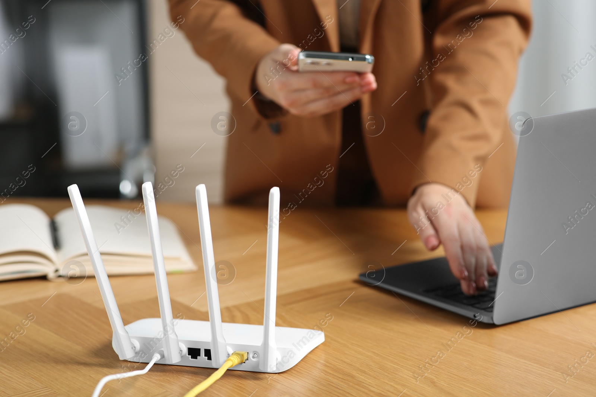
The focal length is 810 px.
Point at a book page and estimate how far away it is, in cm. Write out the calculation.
Location: (120, 241)
Edges: (58, 229), (187, 253)
Span in pixels = sqrt((187 - 58)**2 + (253 - 229)**2) = 131 px
Real span ~ 18.3 cm
Distance from the camera = focal length * real span / span in pixels = 810 * 18.3 / 131 = 113.2 cm
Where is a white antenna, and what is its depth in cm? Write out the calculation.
Location: (270, 284)
Edges: (266, 370), (275, 187)
Span in pixels = sqrt((275 - 266)**2 + (370 - 187)**2) = 183 px
Real span ~ 17.4 cm
Distance from the camera = focal length * real span / span in pixels = 810 * 17.4 / 183 = 77.0 cm
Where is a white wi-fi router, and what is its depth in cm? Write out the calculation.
Location: (195, 332)
Edges: (79, 225), (302, 357)
Span in pixels = sqrt((302 - 79)**2 + (357 - 225)**2) = 259 px
Real span ~ 25.5 cm
Distance from the camera = focal length * real span / span in pixels = 810 * 25.5 / 259 = 79.7 cm
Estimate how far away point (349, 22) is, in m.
1.356
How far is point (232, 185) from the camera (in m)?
1.495
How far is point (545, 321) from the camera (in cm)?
88.7
